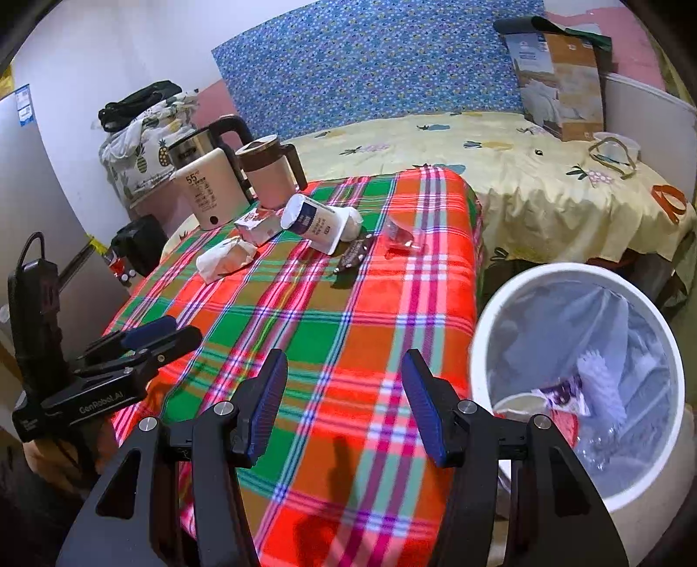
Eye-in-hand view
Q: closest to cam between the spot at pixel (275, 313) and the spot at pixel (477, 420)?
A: the spot at pixel (477, 420)
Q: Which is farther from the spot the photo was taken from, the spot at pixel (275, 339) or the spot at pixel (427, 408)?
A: the spot at pixel (275, 339)
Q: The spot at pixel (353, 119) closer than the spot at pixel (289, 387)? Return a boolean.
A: false
